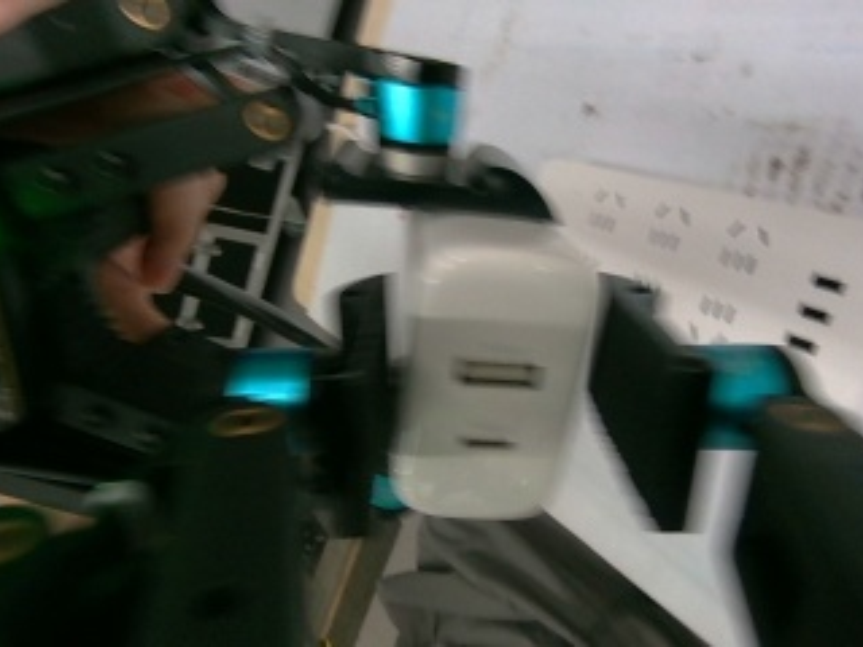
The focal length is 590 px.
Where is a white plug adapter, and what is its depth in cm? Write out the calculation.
Pixel: (494, 295)
Edges: (405, 364), (586, 371)
Apparent size = sqrt((586 - 405)^2 + (371 - 364)^2) = 181 px
Actual size ≈ 3.1 cm
Distance from the camera = focal length * actual size / apparent size = 590 * 3.1 / 181 = 10.1 cm
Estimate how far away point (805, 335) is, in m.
0.26
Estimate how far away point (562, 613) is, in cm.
42.0
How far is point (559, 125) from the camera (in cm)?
40.7
